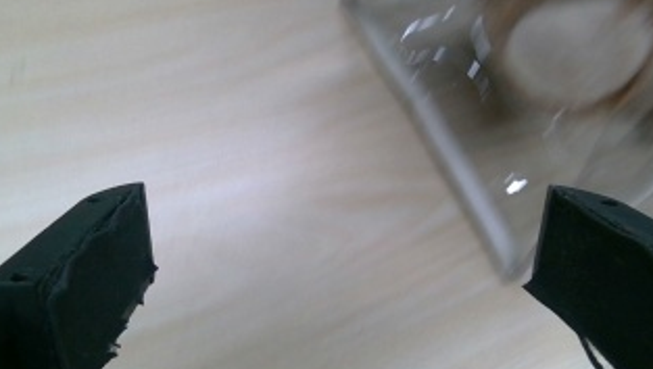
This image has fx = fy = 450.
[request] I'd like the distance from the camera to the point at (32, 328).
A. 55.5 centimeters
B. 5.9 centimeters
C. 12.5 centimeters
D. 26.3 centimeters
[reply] B
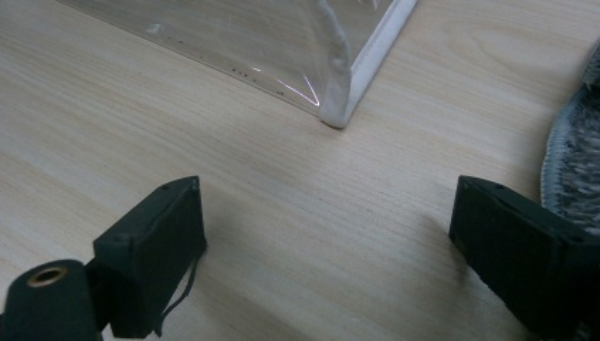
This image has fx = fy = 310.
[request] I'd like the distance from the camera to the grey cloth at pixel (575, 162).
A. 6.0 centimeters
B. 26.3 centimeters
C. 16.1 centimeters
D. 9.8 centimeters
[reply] D
